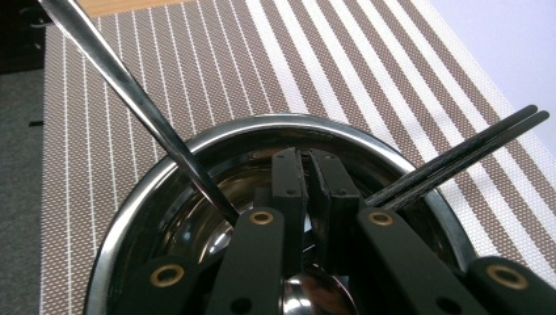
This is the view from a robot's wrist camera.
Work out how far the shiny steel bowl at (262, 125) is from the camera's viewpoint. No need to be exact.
5 inches
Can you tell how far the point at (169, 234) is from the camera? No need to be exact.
5 inches
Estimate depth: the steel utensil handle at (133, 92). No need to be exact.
4 inches
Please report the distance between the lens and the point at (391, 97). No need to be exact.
8 inches
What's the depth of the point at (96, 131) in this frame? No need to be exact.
7 inches
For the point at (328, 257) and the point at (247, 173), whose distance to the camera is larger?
The point at (247, 173)
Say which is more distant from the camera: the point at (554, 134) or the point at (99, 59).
The point at (554, 134)
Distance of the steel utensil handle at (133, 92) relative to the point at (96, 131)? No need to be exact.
4 inches
